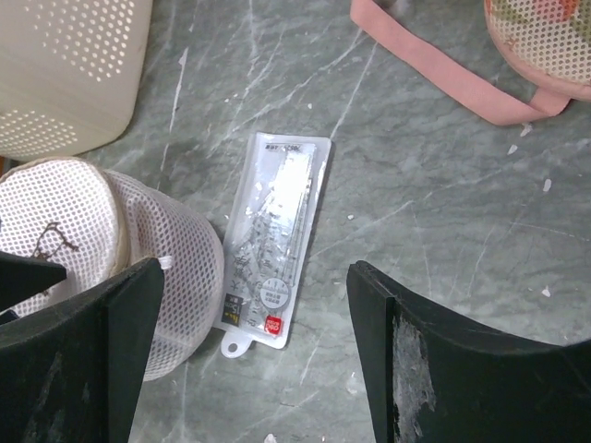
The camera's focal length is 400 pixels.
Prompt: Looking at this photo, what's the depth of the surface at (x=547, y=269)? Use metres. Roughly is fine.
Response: Approx. 0.25 metres

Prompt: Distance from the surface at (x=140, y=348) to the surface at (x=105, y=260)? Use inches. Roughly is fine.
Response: Approx. 7 inches

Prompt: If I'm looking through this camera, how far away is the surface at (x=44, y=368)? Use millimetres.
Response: Approx. 69 millimetres

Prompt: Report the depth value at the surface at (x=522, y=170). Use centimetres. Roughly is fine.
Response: Approx. 27 centimetres

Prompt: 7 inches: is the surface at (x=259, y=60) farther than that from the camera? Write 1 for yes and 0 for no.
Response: 1

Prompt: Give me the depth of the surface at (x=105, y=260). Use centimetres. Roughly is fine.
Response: Approx. 27 centimetres

